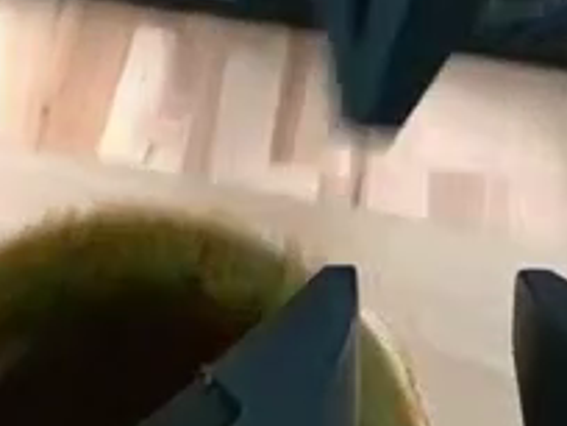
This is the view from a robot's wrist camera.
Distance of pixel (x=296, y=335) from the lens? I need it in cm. 8.5 centimeters.
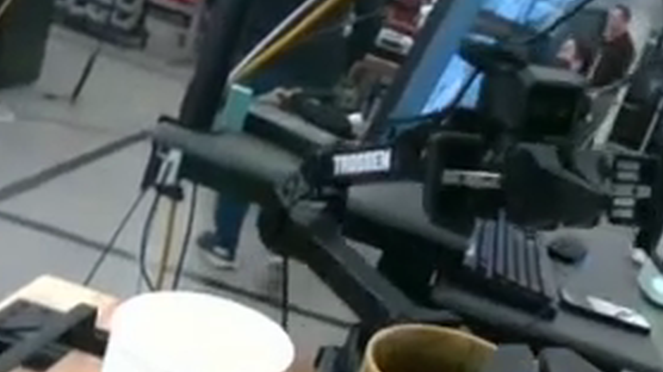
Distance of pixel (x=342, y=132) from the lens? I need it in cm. 129.5 centimeters.
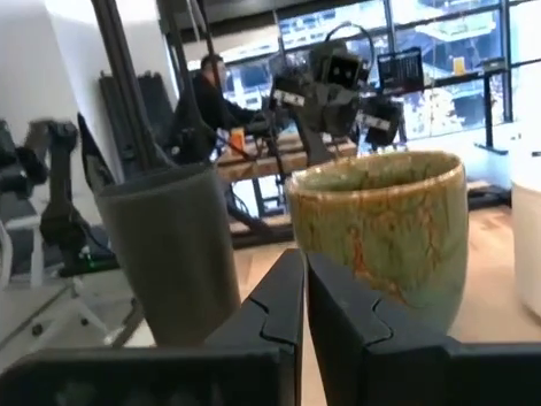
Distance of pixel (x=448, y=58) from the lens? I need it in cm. 438.1 centimeters.
